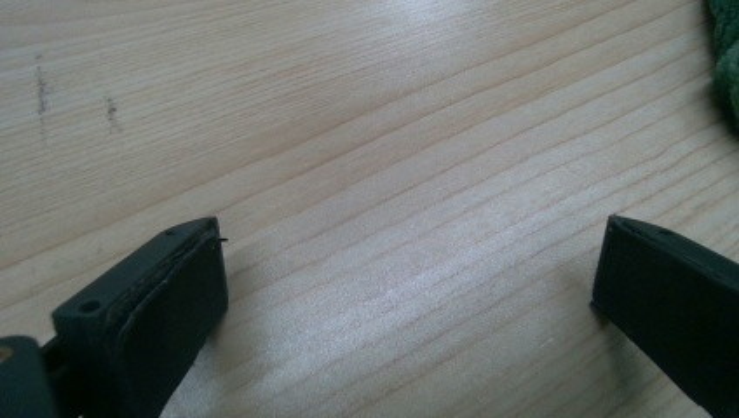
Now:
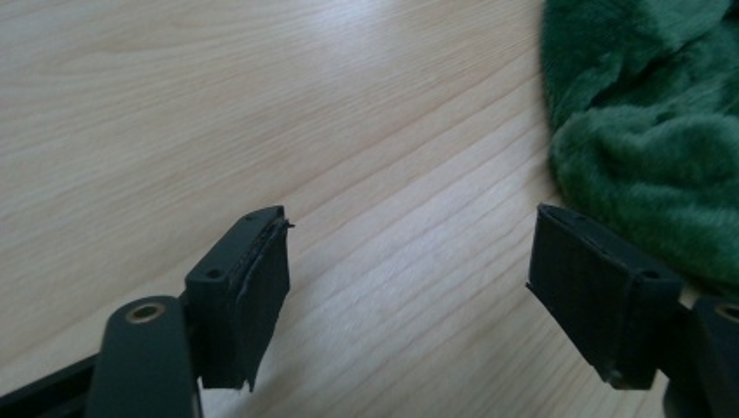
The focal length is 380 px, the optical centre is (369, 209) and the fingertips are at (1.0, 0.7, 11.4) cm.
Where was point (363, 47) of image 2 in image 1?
out of view
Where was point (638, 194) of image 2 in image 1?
out of view
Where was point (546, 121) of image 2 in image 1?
[707, 46]
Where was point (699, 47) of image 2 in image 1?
out of view
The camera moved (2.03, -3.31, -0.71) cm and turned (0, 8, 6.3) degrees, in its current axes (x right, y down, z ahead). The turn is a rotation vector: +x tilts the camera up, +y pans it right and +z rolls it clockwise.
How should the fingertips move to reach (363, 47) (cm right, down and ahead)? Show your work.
In image 1: out of view, so can't triangulate
Depth: about 16.8 cm
Right of the camera = (x - centre x) * depth / focal length = (363 - 369) * 16.8 / 380 = -0.3 cm
Down from the camera = (y - centre y) * depth / focal length = (47 - 209) * 16.8 / 380 = -7.2 cm
Offset = (right, down, depth) - fingertips = (-0.3, -7.2, 16.8) - (1.0, 0.7, 11.4) = (-1.3, -7.9, 5.4) cm
Between the fingers? no
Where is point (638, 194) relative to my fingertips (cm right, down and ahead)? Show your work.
In image 1: out of view, so can't triangulate
Depth: about 12.2 cm
Right of the camera = (x - centre x) * depth / focal length = (638 - 369) * 12.2 / 380 = 8.6 cm
Down from the camera = (y - centre y) * depth / focal length = (194 - 209) * 12.2 / 380 = -0.5 cm
Offset = (right, down, depth) - fingertips = (8.6, -0.5, 12.2) - (1.0, 0.7, 11.4) = (7.6, -1.2, 0.8) cm
Between the fingers? no
